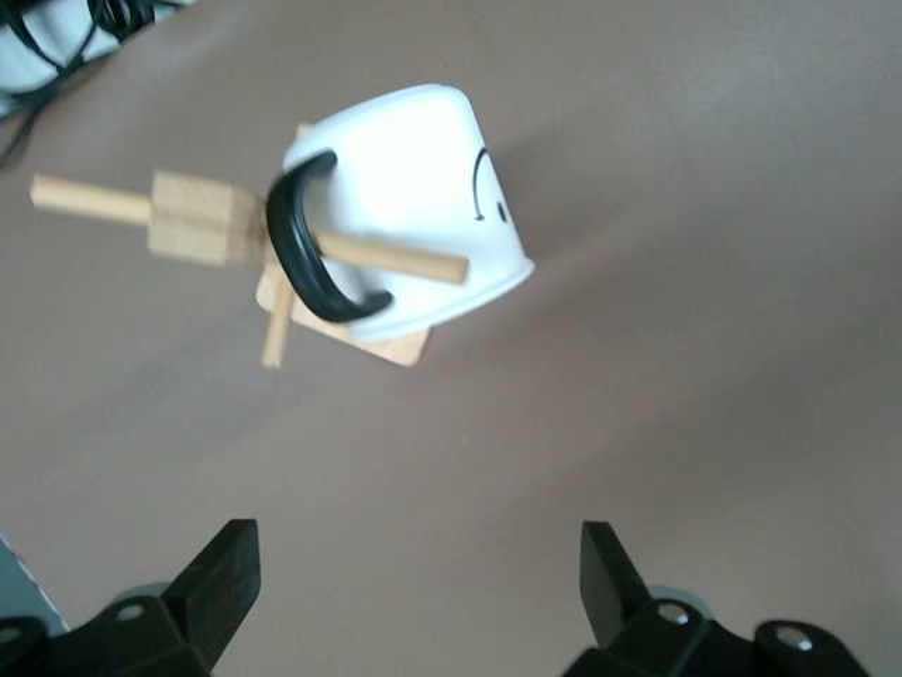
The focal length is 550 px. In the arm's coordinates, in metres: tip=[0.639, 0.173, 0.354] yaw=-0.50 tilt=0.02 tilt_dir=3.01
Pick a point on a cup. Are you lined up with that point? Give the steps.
Cup: at (409, 184)
Where the gripper would land: (454, 373)
Error right in the image ≈ -0.005 m
Error up in the image ≈ 0.118 m
Image right, in the arm's axes = (cos(yaw), sin(yaw)) = (cos(-0.50), sin(-0.50)) = (0.878, -0.479)
Image up, in the arm's axes = (-sin(yaw), cos(yaw)) = (0.479, 0.878)
Move = error right × image right + error up × image up = -0.005 × (0.878, -0.479) + 0.118 × (0.479, 0.878) = (0.052, 0.106) m
Goal = tip + move = (0.639, 0.173) + (0.052, 0.106) = (0.691, 0.279) m
Length of the move = √(0.052² + 0.106²) = 0.118 m
Lined up (within 0.02 m)? 0.118 ≥ 0.02, so no
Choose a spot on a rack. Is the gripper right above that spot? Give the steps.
Rack: at (190, 219)
Where the gripper would land: (454, 373)
Error right in the image ≈ -0.072 m
Error up in the image ≈ 0.102 m
Image right, in the arm's axes = (cos(yaw), sin(yaw)) = (cos(-0.50), sin(-0.50)) = (0.878, -0.479)
Image up, in the arm's axes = (-sin(yaw), cos(yaw)) = (0.479, 0.878)
Move = error right × image right + error up × image up = -0.072 × (0.878, -0.479) + 0.102 × (0.479, 0.878) = (-0.014, 0.124) m
Goal = tip + move = (0.639, 0.173) + (-0.014, 0.124) = (0.625, 0.297) m
Length of the move = √((-0.014)² + 0.124²) = 0.125 m
Lined up (within 0.02 m)? 0.125 ≥ 0.02, so no
